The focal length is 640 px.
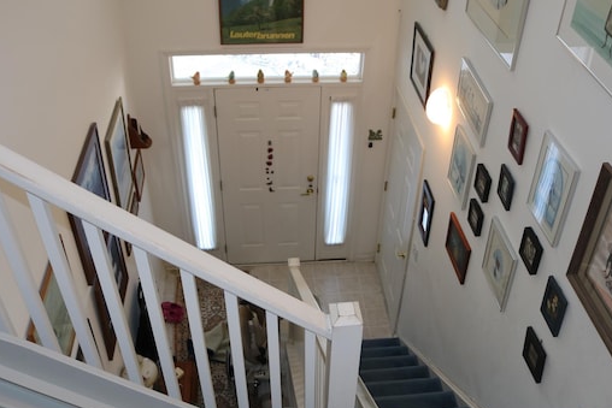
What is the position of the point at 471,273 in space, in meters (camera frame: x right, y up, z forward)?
(0.93, -0.39, 3.55)

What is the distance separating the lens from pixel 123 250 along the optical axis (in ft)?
15.1

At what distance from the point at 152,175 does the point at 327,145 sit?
5.27 ft

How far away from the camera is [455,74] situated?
3.75 metres

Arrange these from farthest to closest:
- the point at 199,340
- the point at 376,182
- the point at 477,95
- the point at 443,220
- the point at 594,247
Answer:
the point at 376,182
the point at 443,220
the point at 477,95
the point at 594,247
the point at 199,340

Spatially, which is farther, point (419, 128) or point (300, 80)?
point (300, 80)

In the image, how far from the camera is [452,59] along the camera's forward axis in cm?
382

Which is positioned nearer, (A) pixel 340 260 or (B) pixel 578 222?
(B) pixel 578 222

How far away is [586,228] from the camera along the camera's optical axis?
7.40 feet

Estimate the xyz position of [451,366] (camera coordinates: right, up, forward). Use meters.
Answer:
(0.92, -1.03, 4.03)

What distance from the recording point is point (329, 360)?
1.77 metres

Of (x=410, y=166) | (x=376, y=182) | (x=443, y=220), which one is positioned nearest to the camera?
(x=443, y=220)

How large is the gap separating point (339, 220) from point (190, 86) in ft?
6.57

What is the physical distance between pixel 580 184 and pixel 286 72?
3494 millimetres

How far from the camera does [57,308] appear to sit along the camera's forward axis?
10.4 feet

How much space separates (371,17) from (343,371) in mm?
3911

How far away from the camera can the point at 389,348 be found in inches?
206

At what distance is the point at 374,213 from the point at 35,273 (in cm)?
391

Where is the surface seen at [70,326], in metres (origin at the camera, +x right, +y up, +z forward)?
(-1.24, -0.65, 3.40)

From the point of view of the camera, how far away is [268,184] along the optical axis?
6.06 meters

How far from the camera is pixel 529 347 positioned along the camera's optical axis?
109 inches

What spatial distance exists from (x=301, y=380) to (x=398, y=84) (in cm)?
265

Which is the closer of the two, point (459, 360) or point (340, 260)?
point (459, 360)
